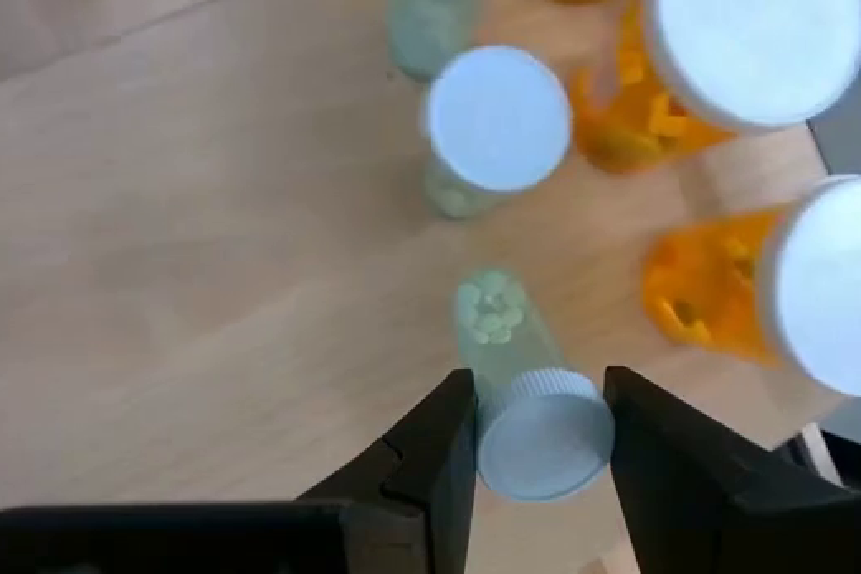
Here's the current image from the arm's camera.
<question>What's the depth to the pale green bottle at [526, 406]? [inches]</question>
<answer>3.6 inches</answer>
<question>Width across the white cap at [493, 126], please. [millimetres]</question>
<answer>26 millimetres</answer>
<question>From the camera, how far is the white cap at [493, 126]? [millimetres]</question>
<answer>96 millimetres</answer>
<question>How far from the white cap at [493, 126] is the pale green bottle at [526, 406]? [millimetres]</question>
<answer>50 millimetres</answer>
